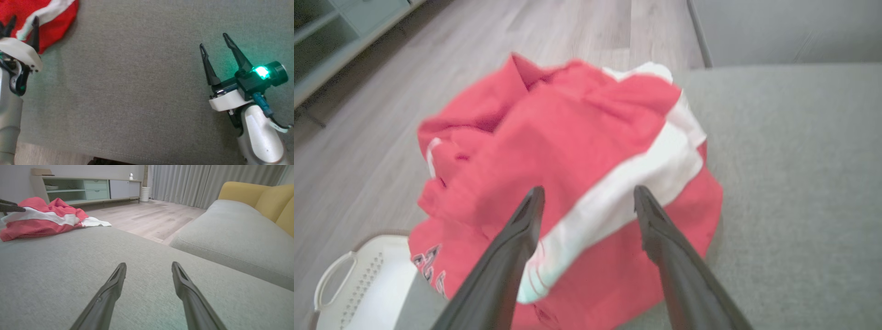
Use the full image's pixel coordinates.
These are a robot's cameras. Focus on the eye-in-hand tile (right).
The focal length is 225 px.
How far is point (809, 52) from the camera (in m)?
0.352
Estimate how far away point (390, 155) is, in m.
0.855
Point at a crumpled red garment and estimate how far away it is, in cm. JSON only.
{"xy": [569, 137], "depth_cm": 11.7}
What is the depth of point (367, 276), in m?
0.485
